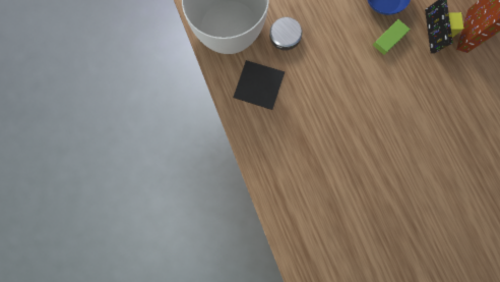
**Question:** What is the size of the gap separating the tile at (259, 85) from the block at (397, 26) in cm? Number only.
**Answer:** 24.1

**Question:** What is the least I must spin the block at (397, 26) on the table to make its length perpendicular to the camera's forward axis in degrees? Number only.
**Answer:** 44

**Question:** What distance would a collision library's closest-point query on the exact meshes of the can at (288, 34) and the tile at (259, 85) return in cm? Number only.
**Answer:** 5.5

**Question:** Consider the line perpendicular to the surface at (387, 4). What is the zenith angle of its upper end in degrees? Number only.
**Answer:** 0

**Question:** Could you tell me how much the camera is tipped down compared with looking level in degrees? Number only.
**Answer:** 82

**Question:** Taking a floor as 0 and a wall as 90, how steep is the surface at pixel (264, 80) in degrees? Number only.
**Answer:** 0

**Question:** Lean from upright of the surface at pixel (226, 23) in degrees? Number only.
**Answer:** 90

